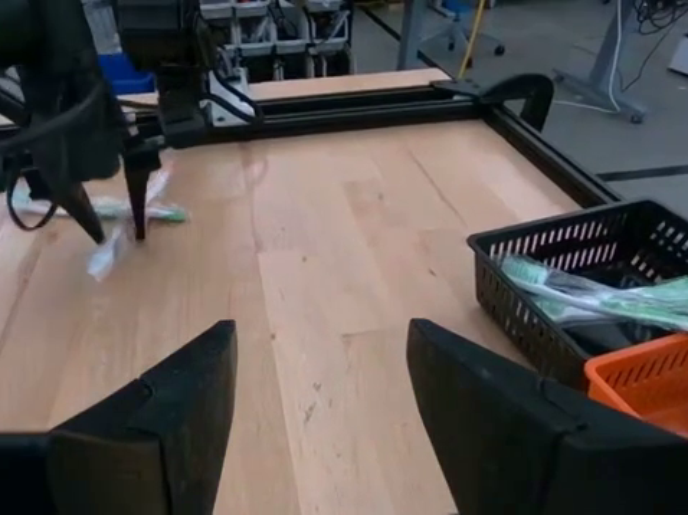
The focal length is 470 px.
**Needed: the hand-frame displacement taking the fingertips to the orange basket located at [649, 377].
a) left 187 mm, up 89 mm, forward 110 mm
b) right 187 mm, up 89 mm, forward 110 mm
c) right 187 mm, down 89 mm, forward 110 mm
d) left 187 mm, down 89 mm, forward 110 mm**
c

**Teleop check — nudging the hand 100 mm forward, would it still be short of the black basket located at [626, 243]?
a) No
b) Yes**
b

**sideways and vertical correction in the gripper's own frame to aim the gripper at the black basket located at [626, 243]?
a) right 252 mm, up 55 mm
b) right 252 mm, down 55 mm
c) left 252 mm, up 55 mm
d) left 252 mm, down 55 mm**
b

